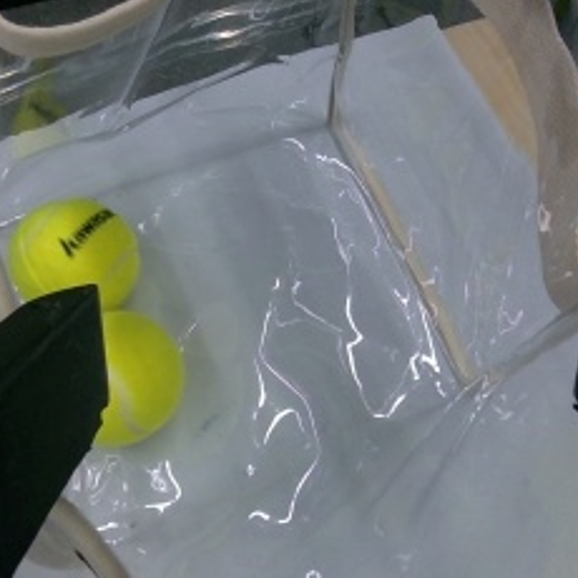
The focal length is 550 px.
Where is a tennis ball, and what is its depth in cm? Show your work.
Location: (71, 245)
Opposite edges: (11, 243), (138, 258)
Size in the image = √((138 − 11)² + (258 − 243)²) = 128 px
Actual size ≈ 6.5 cm
Distance from the camera = focal length × actual size ÷ size in the image = 550 × 6.5 ÷ 128 = 27.9 cm
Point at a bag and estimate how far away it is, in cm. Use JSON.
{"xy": [358, 139], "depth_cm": 38.0}
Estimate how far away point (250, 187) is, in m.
0.36
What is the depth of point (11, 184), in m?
0.35
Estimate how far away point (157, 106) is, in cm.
37.5
